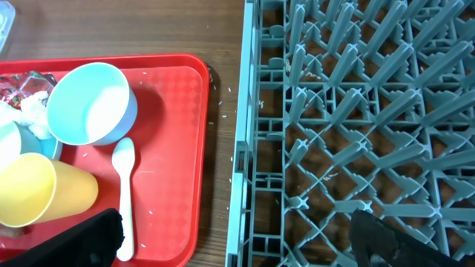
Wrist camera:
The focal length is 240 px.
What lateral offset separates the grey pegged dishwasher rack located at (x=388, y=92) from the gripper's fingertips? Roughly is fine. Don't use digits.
One hundred ninety-four millimetres to the right.
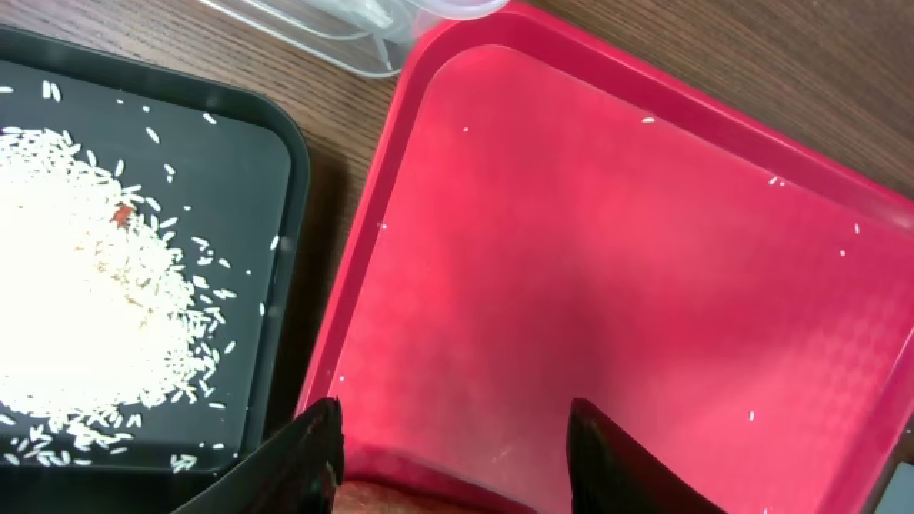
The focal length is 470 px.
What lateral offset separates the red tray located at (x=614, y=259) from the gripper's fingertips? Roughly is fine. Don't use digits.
Eighty-six millimetres to the right.
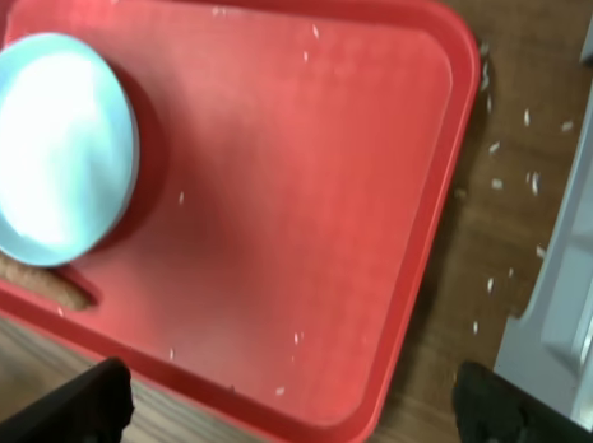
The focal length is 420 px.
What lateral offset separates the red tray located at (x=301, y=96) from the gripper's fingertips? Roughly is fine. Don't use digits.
Six millimetres to the right.
